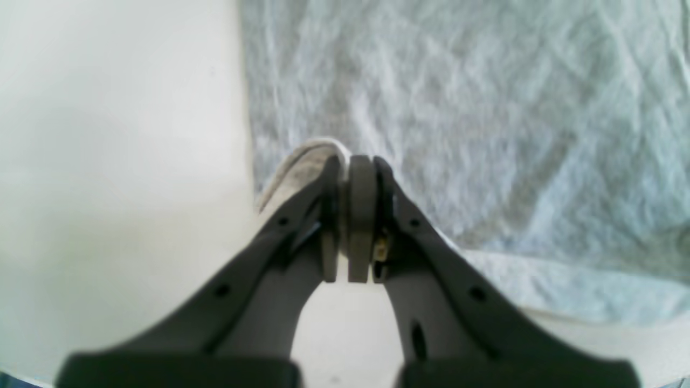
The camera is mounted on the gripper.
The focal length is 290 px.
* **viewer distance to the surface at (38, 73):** 0.21 m
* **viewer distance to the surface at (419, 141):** 0.19 m
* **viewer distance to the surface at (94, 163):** 0.20 m
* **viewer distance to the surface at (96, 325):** 0.18 m
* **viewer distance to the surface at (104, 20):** 0.21 m
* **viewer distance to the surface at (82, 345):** 0.18 m
